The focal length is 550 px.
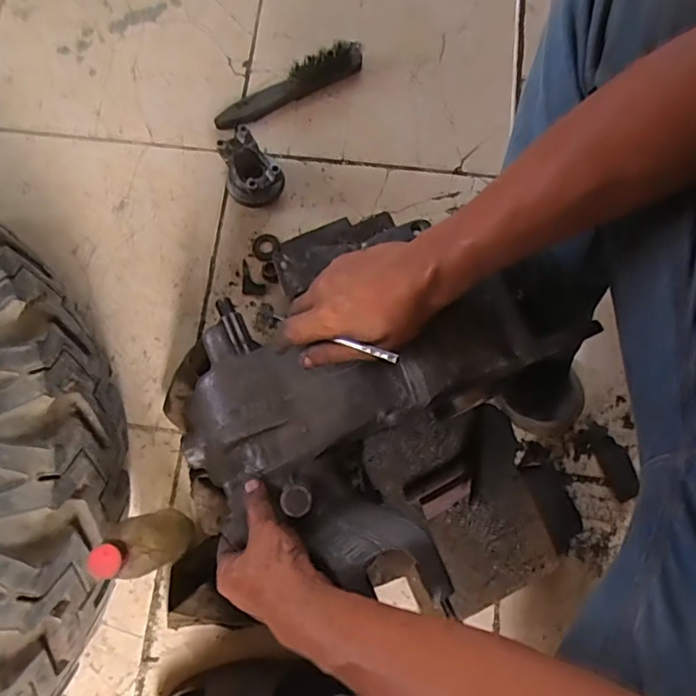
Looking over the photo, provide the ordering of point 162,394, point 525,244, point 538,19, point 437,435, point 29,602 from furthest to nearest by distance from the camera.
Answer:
point 538,19 → point 162,394 → point 437,435 → point 29,602 → point 525,244

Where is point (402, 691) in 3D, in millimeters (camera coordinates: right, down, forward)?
(30, 189, 304)

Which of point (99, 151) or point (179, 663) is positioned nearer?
point (179, 663)

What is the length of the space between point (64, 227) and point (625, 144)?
0.73m

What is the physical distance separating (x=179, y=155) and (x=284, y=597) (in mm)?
635

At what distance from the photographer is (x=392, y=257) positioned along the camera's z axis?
0.44 metres

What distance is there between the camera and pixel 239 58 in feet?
2.75

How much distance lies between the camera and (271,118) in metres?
0.82

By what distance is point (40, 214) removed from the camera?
2.604 feet

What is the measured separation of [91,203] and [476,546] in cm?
68.3

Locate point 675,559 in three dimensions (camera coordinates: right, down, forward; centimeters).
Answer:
(21.1, 13.6, 35.7)

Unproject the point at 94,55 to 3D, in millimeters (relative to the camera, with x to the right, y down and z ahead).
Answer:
(-388, -447, 844)

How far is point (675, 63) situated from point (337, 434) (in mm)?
365

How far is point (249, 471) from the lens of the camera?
50.9 centimetres

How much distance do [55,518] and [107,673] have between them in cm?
24.3

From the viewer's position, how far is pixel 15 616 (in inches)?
18.83

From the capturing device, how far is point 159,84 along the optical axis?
0.84 m

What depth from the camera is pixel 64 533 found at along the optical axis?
0.52 m

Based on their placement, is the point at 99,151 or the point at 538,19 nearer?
the point at 99,151

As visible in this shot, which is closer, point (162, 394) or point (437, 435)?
point (437, 435)

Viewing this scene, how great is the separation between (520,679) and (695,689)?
4.49 inches

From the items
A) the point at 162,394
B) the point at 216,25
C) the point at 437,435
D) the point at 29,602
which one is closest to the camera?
the point at 29,602

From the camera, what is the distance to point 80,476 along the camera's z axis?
53.4cm
